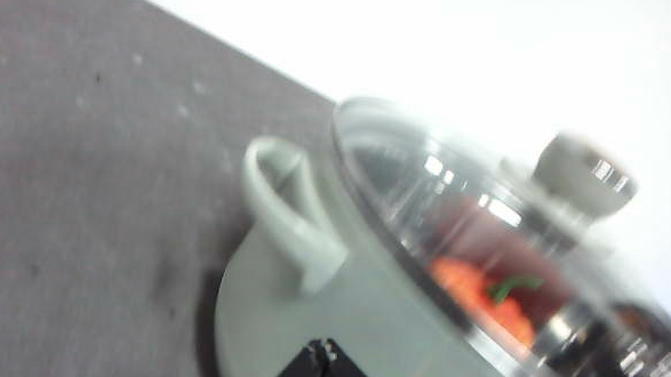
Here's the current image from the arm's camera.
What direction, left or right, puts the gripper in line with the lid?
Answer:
Right!
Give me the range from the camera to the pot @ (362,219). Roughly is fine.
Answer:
It's roughly 8 inches from the lens.
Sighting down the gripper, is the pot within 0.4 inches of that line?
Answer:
no
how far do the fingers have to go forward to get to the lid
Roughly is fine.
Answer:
Something like 8 inches.
